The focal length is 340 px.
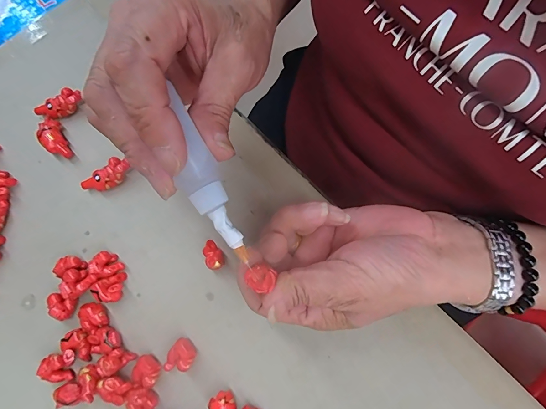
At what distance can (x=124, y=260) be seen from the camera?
0.256 meters

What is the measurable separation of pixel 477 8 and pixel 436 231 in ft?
0.395

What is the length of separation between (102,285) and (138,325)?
0.038 metres

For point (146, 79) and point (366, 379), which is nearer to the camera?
point (146, 79)

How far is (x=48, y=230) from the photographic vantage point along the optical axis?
0.262 metres

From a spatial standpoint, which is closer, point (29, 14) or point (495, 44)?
point (495, 44)

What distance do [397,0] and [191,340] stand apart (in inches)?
9.73

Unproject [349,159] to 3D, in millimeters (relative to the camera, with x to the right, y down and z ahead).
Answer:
(66, -39, 293)

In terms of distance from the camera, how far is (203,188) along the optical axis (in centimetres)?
15.8

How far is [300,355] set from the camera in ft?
0.777

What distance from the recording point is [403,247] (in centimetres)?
19.0

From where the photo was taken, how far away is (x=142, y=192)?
0.270 metres

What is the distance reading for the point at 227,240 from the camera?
16.3 cm

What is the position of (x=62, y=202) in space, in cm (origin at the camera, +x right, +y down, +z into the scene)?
(-16.7, -0.1, 26.8)

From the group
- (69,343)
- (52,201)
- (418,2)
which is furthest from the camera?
(52,201)

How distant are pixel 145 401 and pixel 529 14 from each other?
11.98 inches

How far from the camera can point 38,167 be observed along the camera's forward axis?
279 mm

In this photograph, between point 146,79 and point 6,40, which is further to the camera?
point 6,40

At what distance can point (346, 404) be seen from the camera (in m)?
0.227

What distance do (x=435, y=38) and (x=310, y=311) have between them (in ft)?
0.539

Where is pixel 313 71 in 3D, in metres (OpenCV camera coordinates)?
(0.033, -0.110, 0.279)

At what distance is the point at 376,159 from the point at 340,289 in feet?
0.410

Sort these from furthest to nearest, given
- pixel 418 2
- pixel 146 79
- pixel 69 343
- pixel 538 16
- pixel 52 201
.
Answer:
1. pixel 52 201
2. pixel 69 343
3. pixel 418 2
4. pixel 538 16
5. pixel 146 79
